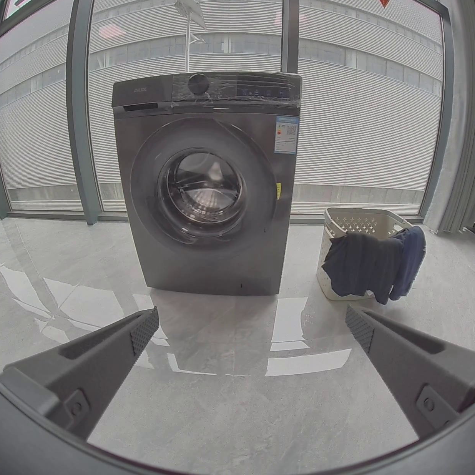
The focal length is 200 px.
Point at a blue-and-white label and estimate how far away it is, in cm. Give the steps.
Position in the image: (288, 125)
Edge pixels: (285, 153), (287, 116)
Size in the image = √((287 - 285)² + (153 - 116)²) = 37 px
True size ≈ 10.9 cm
Depth = focal length × true size / size in the image = 200 × 10.9 / 37 = 58.9 cm
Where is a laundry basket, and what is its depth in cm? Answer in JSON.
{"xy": [377, 221], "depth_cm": 88.6}
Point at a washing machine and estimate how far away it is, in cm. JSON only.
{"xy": [206, 143], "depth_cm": 57.5}
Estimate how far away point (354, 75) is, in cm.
113.7
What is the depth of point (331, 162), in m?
1.392
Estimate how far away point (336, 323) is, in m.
0.687
